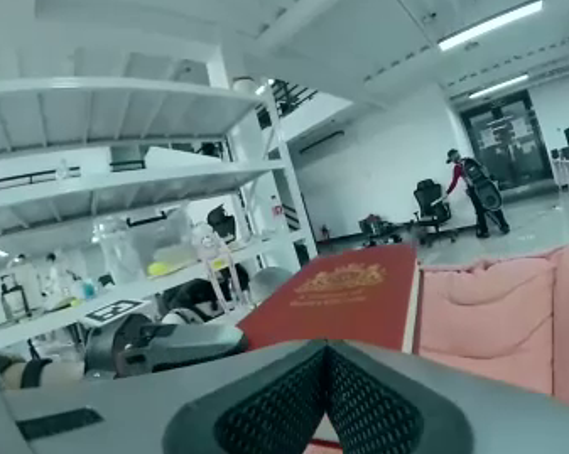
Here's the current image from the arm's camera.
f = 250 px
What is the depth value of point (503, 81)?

about 314 cm

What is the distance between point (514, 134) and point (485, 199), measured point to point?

about 229 cm

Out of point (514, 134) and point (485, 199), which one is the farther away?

point (514, 134)

